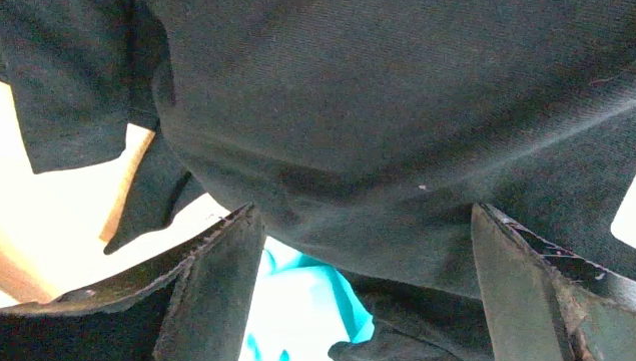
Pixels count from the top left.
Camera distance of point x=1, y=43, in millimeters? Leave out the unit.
180
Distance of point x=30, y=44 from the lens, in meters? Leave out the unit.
0.19
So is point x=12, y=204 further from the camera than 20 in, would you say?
No.
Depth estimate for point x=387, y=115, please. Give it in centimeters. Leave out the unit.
13
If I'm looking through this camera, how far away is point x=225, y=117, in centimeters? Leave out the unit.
16
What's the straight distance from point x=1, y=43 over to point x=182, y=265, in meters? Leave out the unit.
0.15
